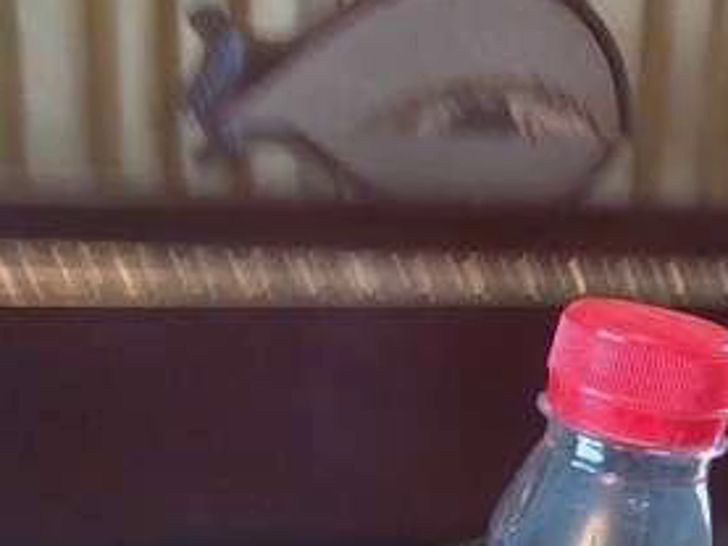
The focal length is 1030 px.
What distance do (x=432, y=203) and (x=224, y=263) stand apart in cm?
8.6

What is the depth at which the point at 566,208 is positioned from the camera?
16.20 inches

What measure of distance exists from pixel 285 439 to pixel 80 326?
96 millimetres

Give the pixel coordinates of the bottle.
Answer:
(611, 486)

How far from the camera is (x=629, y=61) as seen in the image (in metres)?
2.49

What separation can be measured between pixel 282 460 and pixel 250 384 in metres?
0.04

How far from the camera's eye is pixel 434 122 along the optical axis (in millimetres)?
1685

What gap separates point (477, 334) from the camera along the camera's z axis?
0.43 metres

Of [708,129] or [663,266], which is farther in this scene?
[708,129]

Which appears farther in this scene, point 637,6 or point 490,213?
point 637,6

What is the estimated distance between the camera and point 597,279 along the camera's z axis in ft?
1.37

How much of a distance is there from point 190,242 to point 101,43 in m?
2.16

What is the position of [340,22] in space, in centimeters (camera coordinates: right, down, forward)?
(-3.7, -46.1, 195.5)

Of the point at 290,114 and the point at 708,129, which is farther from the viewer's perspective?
the point at 708,129

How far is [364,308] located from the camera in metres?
0.43

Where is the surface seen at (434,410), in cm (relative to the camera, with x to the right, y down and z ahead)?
(3.1, 5.9, 44.0)

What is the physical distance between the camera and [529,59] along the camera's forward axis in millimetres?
1904

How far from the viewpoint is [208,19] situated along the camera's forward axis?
76.66 inches
